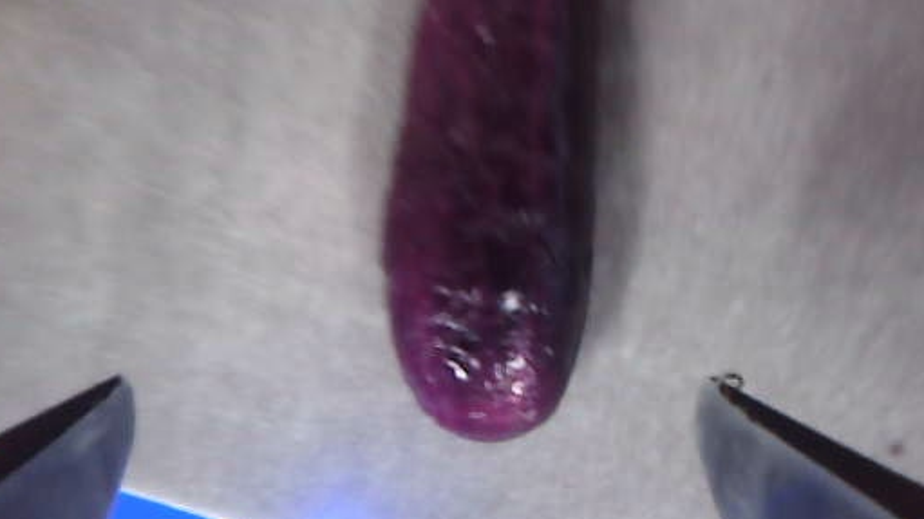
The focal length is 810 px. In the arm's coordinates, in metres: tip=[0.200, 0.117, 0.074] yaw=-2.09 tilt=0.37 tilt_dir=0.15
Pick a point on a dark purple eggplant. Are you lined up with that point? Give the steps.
Dark purple eggplant: pixel (489, 228)
Going straight down, the gripper lands at: (460, 355)
Offset right in the picture ≈ 0.006 m
Offset up in the picture ≈ 0.026 m
Picture right, in the arm's axes = (cos(yaw), sin(yaw)) = (cos(-2.09), sin(-2.09)) = (-0.496, -0.868)
Picture up, in the arm's axes = (-sin(yaw), cos(yaw)) = (0.868, -0.496)
Move = offset right × picture right + offset up × picture up = 0.006 × (-0.496, -0.868) + 0.026 × (0.868, -0.496) = (0.020, -0.018) m
New position = tip + move = (0.200, 0.117) + (0.020, -0.018) = (0.220, 0.099) m
Length of the move = √(0.020² + (-0.018)²) = 0.027 m
Lined up (within 0.02 m)? 0.027 ≥ 0.02, so no
